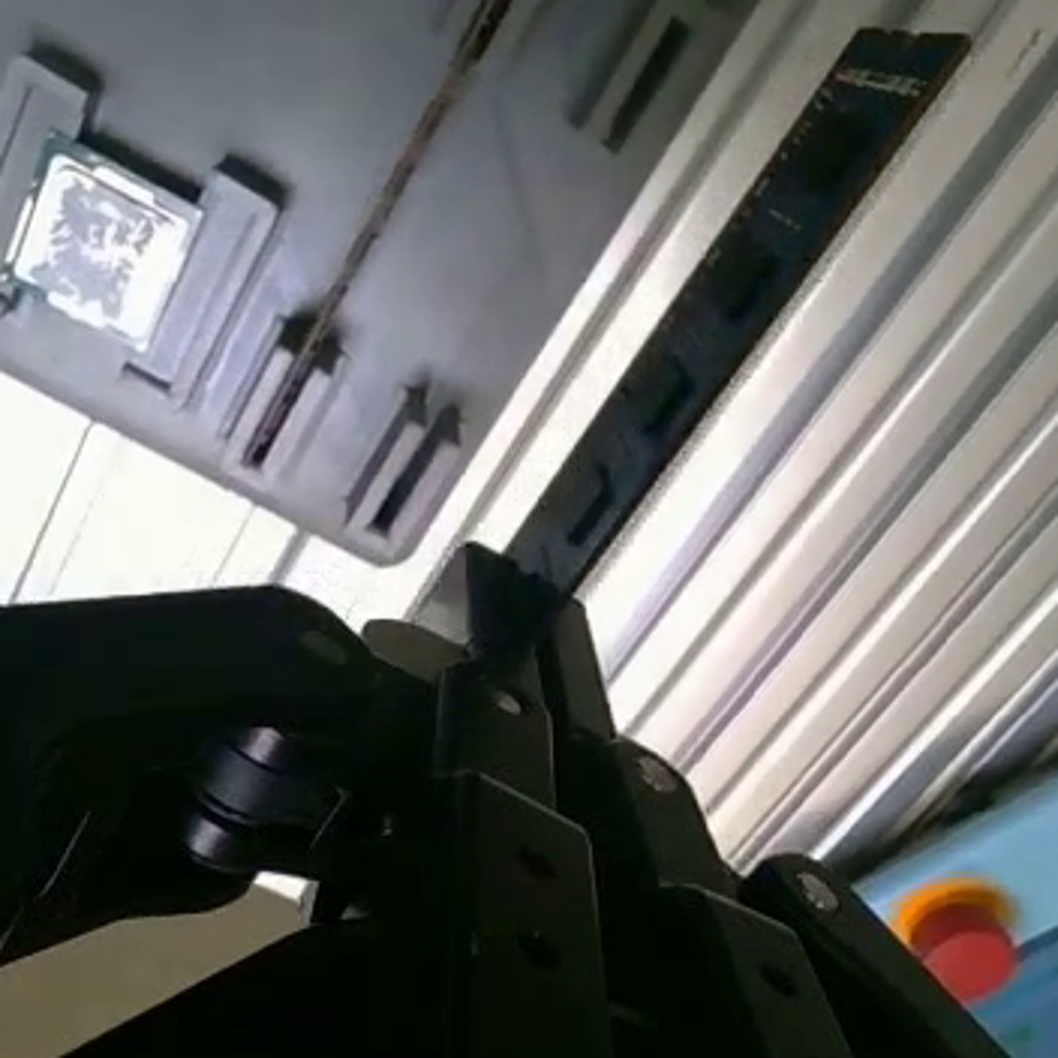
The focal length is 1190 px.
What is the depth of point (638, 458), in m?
0.141
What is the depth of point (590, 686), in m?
0.135
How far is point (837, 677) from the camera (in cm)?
35.8
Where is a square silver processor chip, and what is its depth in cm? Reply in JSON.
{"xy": [100, 238], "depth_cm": 27.3}
